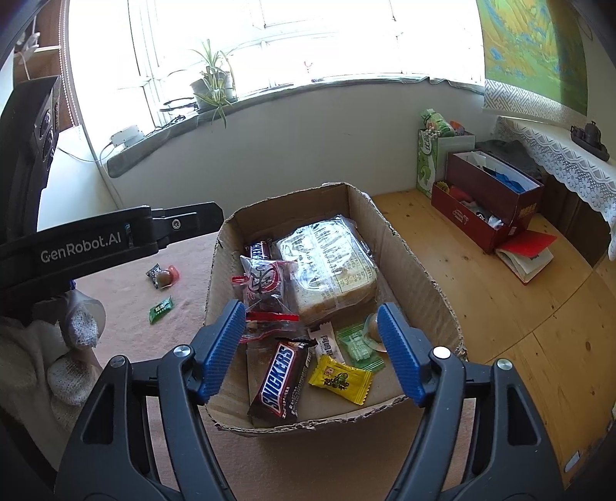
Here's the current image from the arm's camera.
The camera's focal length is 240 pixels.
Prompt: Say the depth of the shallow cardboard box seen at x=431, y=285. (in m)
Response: About 0.157 meters

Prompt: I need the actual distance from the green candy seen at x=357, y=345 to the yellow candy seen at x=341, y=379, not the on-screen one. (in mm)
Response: About 34 millimeters

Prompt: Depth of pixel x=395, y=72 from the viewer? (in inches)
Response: About 46.4 inches

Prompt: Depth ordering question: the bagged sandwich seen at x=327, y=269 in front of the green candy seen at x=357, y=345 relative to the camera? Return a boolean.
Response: False

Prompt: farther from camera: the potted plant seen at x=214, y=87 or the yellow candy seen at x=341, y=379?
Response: The potted plant

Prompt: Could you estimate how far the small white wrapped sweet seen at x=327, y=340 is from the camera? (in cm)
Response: About 19.2 centimeters

